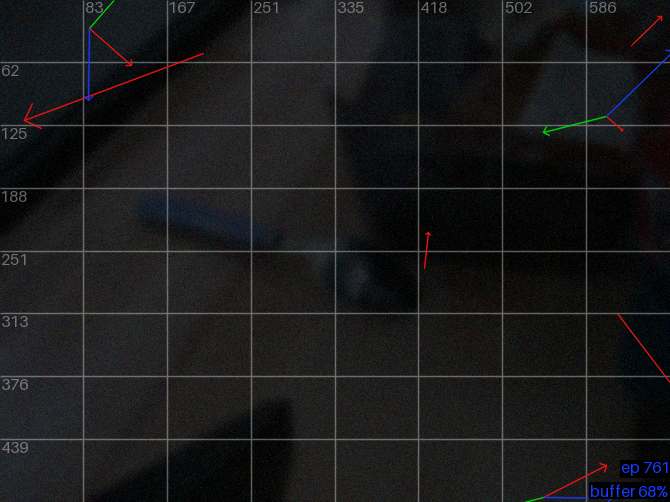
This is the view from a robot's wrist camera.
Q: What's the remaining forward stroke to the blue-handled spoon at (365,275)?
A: about 15.7cm
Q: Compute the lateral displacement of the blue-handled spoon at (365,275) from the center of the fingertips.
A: 3.2cm to the left
